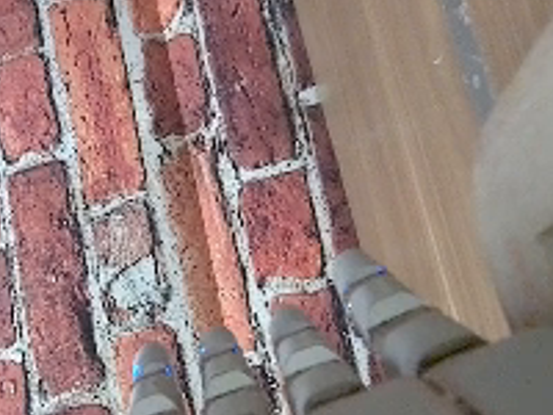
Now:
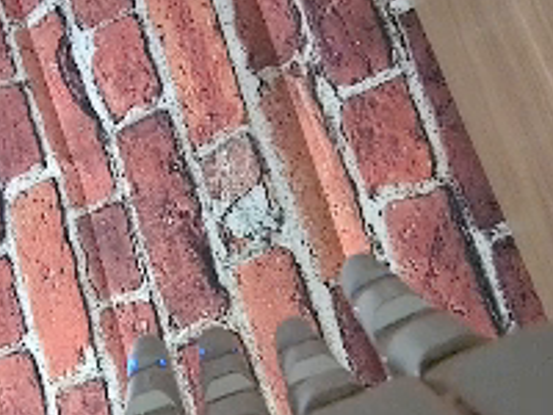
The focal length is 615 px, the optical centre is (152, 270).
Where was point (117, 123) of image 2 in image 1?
[10, 165]
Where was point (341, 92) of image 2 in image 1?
[242, 175]
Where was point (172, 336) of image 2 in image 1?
[41, 403]
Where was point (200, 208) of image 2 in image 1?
[86, 271]
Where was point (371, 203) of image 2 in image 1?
[259, 293]
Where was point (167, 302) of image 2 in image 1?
[39, 366]
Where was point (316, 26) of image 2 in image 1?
[225, 102]
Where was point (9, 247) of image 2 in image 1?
out of view
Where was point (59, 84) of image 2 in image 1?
out of view
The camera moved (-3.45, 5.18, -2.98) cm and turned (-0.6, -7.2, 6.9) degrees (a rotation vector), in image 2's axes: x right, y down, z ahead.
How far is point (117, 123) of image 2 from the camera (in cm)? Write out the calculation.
Match in image 1: (10, 165)
Lens distortion: small, but non-square pixels can throw off triangulation
Estimated depth ≈ 61.5 cm
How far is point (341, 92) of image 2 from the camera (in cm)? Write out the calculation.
Match in image 1: (242, 175)
Lens distortion: small, but non-square pixels can throw off triangulation
Estimated depth ≈ 55.2 cm
